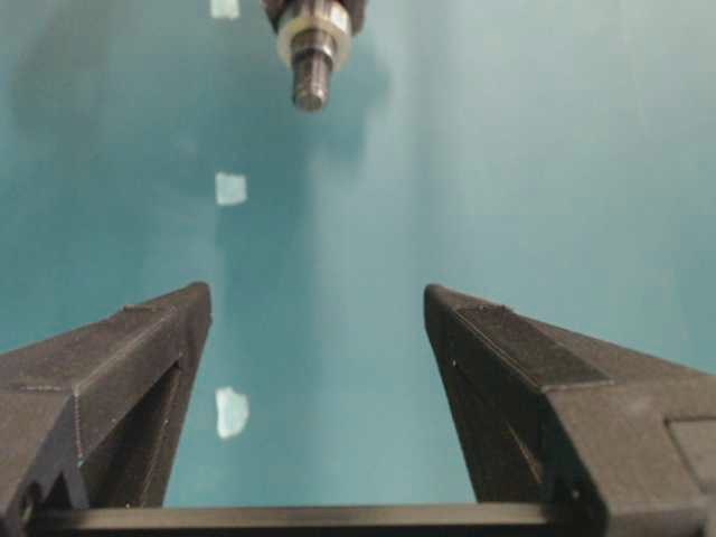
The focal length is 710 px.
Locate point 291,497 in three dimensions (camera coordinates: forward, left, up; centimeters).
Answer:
(26.2, 2.0, -8.6)

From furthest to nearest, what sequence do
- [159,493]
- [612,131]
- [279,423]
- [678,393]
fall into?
[612,131] > [279,423] > [159,493] > [678,393]

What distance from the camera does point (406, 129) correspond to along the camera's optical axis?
12.09 inches

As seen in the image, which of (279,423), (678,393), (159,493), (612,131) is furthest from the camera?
(612,131)

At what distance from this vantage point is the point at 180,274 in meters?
0.28

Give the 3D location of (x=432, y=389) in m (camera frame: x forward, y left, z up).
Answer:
(0.276, -0.034, -0.049)

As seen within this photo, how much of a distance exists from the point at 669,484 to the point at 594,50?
0.968ft

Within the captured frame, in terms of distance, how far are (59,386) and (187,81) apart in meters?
0.24

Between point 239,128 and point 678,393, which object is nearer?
point 678,393

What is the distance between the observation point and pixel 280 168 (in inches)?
11.71

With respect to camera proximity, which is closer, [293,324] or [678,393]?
[678,393]

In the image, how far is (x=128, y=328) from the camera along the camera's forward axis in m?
0.11

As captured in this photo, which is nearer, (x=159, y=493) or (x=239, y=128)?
(x=159, y=493)

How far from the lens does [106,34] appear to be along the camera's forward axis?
30.7 centimetres

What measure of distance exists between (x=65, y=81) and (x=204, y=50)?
0.06 metres

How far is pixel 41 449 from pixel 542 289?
0.24m

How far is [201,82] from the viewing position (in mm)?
305

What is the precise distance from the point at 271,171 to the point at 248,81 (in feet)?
0.14

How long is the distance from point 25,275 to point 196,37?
124 millimetres

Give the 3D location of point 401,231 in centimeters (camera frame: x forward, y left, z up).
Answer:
(29.4, -2.3, 1.4)

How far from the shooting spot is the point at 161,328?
0.387ft

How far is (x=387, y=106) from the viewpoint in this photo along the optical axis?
309mm

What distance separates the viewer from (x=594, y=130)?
0.31 metres
